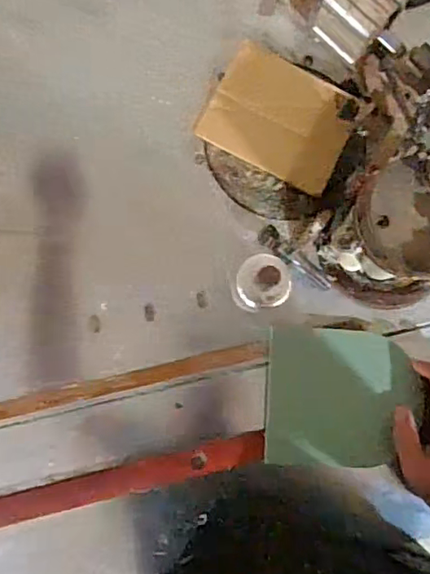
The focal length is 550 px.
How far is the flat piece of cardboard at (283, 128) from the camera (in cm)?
65.6
